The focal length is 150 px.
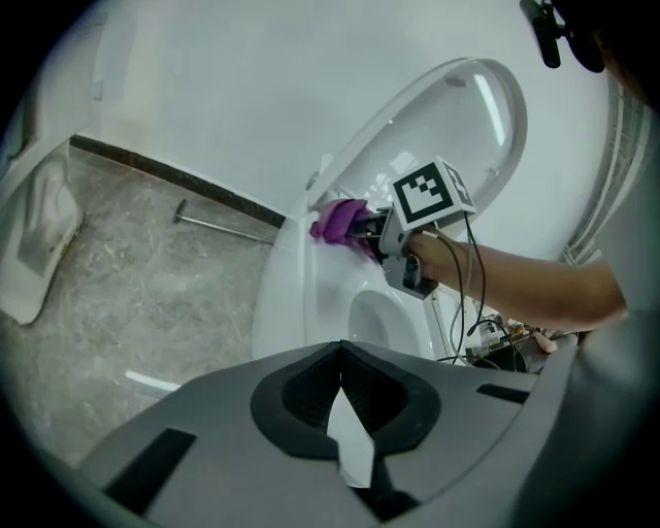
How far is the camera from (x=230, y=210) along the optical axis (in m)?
0.674

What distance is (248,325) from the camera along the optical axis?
51.0 cm

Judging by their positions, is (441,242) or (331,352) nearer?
(331,352)

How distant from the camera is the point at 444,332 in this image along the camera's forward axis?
1.935 feet

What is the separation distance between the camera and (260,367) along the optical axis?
0.225ft

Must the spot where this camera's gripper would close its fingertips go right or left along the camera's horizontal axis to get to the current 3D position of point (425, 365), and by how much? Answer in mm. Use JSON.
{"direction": "right", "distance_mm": 39}

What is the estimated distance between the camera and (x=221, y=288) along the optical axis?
509 mm

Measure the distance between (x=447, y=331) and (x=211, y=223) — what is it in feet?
3.884

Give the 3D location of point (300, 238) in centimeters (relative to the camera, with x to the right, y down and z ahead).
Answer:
(-6.3, -4.6, 27.7)

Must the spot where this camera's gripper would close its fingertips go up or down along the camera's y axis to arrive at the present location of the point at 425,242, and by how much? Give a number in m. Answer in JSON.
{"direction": "up", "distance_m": 0.080}

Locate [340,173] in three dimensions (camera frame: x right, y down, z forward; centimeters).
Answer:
(0.8, -14.4, 22.9)

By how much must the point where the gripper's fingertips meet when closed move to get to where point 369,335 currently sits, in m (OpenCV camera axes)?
(0.101, 0.177, 0.361)

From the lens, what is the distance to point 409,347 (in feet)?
1.154

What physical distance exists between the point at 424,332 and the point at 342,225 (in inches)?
14.01

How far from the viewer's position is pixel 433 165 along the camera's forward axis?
0.437ft

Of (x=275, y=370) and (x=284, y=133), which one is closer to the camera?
(x=275, y=370)

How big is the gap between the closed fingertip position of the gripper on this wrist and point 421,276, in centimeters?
15.1

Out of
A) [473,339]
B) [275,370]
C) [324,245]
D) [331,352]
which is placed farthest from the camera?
[473,339]

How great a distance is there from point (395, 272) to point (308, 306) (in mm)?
129

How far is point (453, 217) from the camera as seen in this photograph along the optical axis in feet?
0.477

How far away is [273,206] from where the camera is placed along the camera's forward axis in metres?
0.717

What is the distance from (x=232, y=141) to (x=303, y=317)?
2.249ft

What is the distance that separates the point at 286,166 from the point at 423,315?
72.5 cm

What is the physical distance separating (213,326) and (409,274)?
0.601m

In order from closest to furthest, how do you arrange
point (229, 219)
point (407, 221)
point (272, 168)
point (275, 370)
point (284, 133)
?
point (275, 370) < point (407, 221) < point (284, 133) < point (272, 168) < point (229, 219)

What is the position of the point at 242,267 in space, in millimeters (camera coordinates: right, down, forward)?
(-390, 15, 601)

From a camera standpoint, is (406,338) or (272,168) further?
(272,168)
